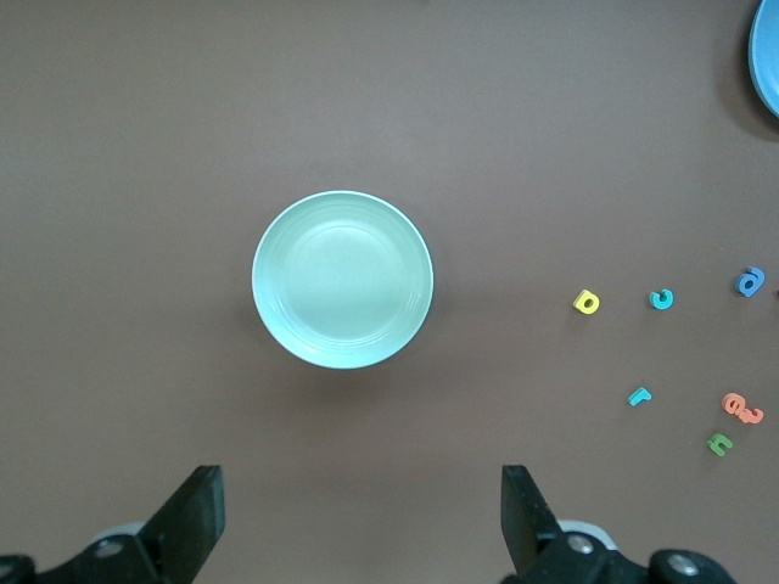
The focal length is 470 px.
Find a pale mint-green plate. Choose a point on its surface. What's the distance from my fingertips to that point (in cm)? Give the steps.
Where the fingertips would meet: at (363, 475), depth ≈ 16.4 cm
Pale mint-green plate: at (342, 273), depth ≈ 53.4 cm
Ahead = object depth - fingertip depth = 53.4 - 16.4 = 37.0 cm
Right of the fingertips ≈ -4.7 cm
Down from the fingertips ≈ -9.0 cm
Straight-line distance = sqrt(ahead^2 + right^2 + down^2) = sqrt(37.0^2 + (-4.7)^2 + (-9.0)^2) = 38.4 cm
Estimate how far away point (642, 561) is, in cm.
62.2
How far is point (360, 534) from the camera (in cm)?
59.8
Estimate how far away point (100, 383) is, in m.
0.550
